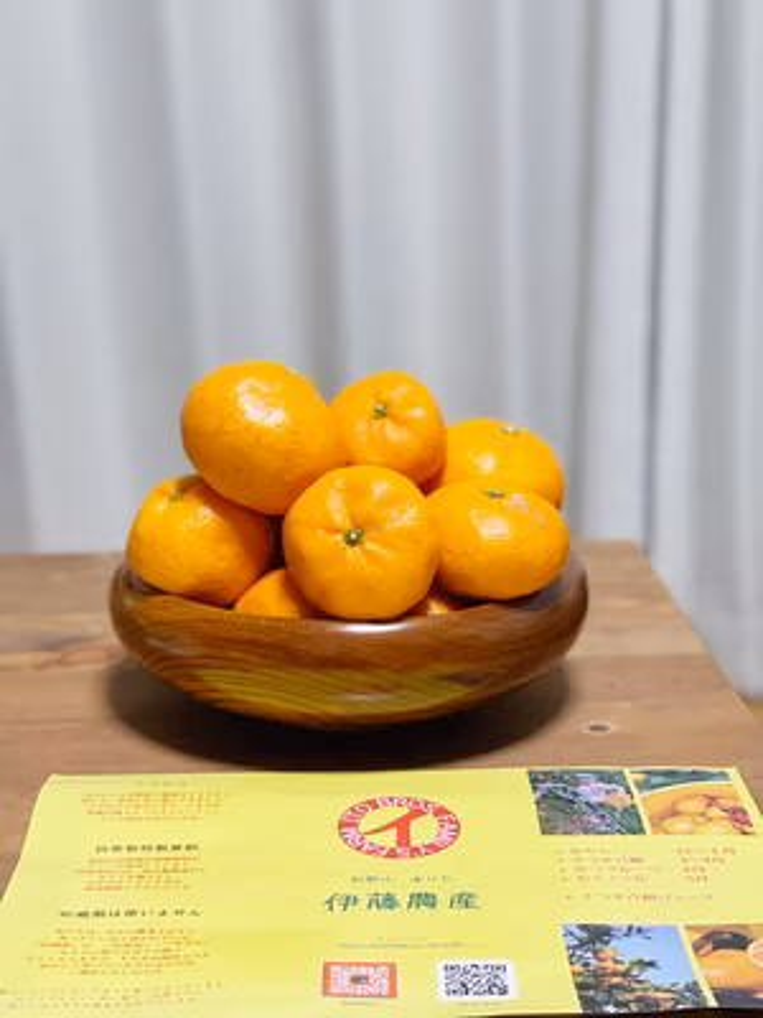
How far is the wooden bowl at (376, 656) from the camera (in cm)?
92.2
